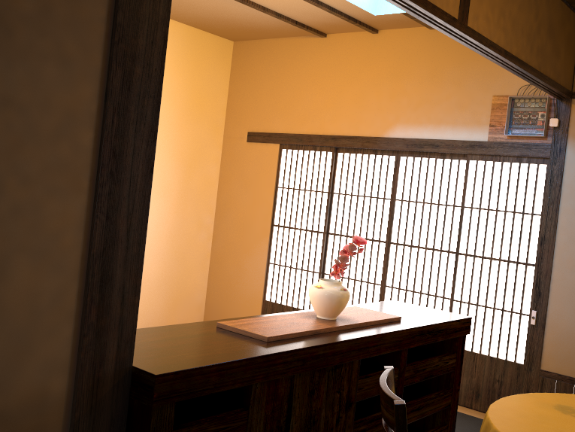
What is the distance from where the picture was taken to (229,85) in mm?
7081

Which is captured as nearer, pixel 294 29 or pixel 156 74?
pixel 156 74

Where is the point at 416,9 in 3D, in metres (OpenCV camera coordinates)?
(0.61, -0.97, 3.10)

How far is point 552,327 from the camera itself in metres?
4.89

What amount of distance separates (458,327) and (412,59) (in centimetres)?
295

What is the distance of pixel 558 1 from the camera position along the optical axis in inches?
175

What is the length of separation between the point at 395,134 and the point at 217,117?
211 cm

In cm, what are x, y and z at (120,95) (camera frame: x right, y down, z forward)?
(-46, -33, 184)

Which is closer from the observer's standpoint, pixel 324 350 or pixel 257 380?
pixel 257 380

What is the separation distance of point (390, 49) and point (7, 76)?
4.67 m

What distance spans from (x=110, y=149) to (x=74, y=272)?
345mm

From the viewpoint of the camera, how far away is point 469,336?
7.14 m

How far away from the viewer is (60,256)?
1.76m

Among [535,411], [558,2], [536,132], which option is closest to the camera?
[535,411]

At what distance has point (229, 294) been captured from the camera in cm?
695

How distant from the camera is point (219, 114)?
702 cm

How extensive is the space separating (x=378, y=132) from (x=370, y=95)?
0.35 meters

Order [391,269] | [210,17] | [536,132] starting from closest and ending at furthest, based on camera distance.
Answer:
[536,132]
[210,17]
[391,269]

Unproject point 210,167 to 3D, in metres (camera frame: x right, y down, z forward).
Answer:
(-0.81, -0.51, 7.01)

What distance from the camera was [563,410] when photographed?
9.83 ft

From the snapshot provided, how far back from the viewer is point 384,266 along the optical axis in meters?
5.85

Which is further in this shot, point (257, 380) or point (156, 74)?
point (257, 380)

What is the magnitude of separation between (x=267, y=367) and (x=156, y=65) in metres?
1.07
